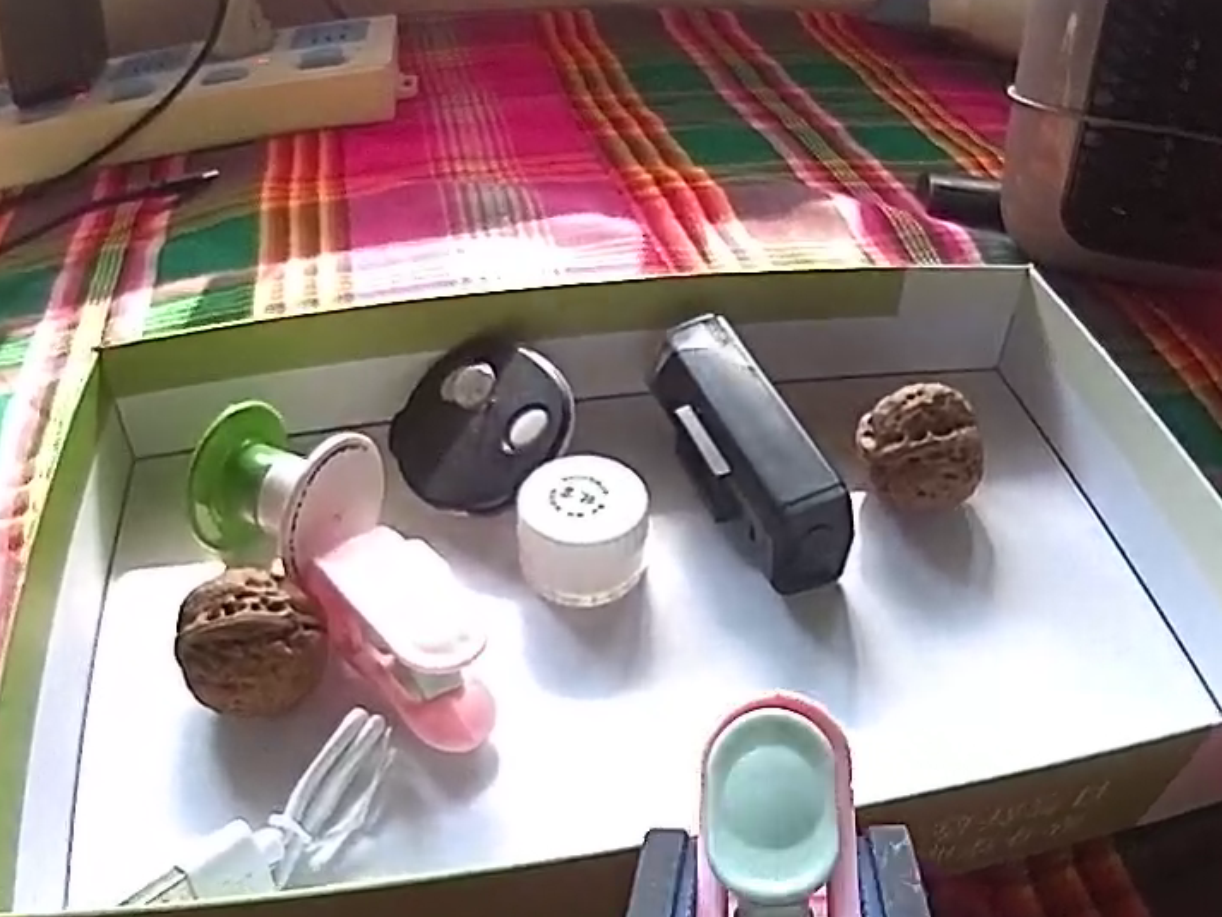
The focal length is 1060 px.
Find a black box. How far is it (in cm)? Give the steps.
Location: (749, 453)
Edge pixels: (700, 494), (799, 423)
Size in the image = sqrt((799 - 700)**2 + (494 - 423)**2) = 122 px
Physical size ~ 2.6 cm
Depth = focal length * physical size / size in the image = 1060 * 2.6 / 122 = 22.6 cm
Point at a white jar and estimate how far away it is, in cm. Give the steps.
Location: (583, 532)
Edge pixels: (581, 455), (581, 609)
Size in the image = 609 - 455 = 154 px
Physical size ~ 3.2 cm
Depth = focal length * physical size / size in the image = 1060 * 3.2 / 154 = 22.0 cm
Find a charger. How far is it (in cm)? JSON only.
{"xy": [52, 17], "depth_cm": 30.1}
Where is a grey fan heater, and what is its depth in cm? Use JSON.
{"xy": [1185, 105], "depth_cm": 28.6}
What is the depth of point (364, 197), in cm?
32.1
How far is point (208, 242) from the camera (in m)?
0.297
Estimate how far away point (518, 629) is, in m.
0.208
